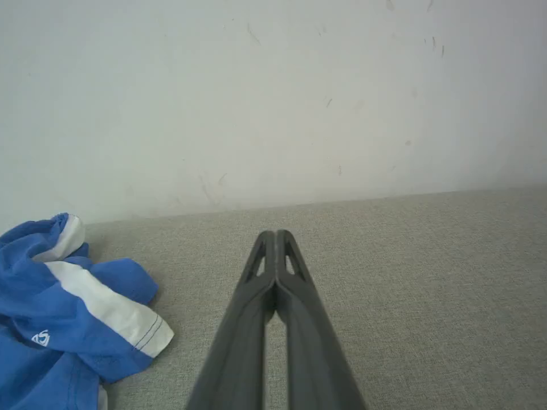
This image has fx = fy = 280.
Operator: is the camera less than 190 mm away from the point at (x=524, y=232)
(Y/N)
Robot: N
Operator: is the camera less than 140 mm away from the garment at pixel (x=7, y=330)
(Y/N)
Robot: N
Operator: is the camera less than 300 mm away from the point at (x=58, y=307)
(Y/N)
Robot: Y
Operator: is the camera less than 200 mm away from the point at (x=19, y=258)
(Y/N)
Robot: N
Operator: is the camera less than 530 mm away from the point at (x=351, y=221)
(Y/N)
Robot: Y
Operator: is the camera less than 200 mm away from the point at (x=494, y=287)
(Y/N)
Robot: N
